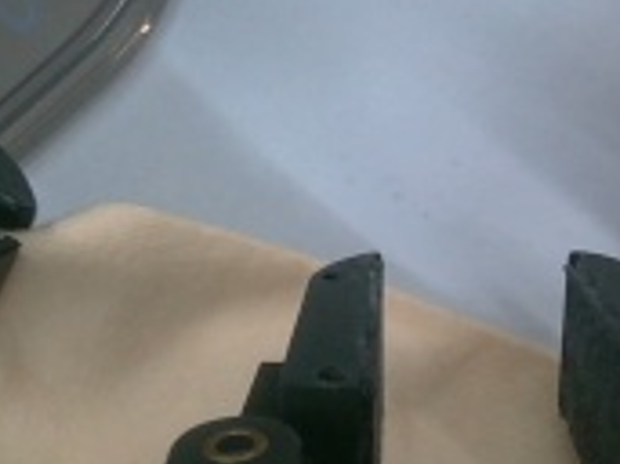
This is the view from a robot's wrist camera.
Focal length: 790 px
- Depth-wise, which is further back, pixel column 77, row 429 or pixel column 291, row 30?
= pixel column 291, row 30
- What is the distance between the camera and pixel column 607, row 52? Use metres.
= 0.138
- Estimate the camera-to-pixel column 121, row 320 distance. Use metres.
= 0.109
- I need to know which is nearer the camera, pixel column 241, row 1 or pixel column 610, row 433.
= pixel column 610, row 433
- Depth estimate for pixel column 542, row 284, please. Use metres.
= 0.124
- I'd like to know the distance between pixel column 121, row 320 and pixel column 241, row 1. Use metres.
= 0.086
